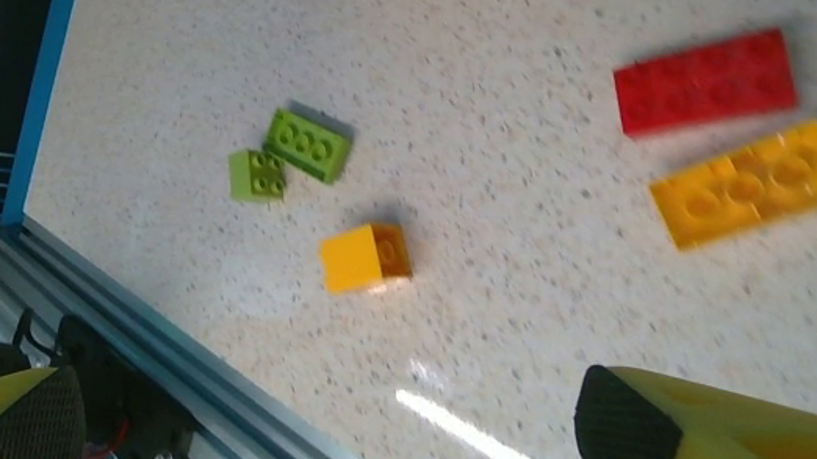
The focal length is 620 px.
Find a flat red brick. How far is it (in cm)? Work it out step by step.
Position in the image: (705, 80)
Edges: (697, 46), (711, 120)
Size in pixels = √((711 − 697)² + (120 − 46)²) = 75 px
Physical size ≈ 3.2 cm
Distance from the camera = focal length × physical size / size in pixels = 620 × 3.2 / 75 = 26.5 cm
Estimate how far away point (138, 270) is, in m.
0.522
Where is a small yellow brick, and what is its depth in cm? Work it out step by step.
Position in the image: (365, 256)
Edges: (323, 264), (407, 250)
Size in pixels = √((407 − 323)² + (264 − 250)²) = 85 px
Physical size ≈ 5.0 cm
Distance from the camera = focal length × physical size / size in pixels = 620 × 5.0 / 85 = 36.5 cm
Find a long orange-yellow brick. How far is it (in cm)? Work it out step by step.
Position in the image: (741, 185)
Edges: (732, 152), (760, 225)
Size in pixels = √((760 − 732)² + (225 − 152)²) = 78 px
Physical size ≈ 3.0 cm
Distance from the camera = focal length × physical size / size in pixels = 620 × 3.0 / 78 = 23.8 cm
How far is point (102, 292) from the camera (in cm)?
55.7
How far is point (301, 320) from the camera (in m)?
0.402
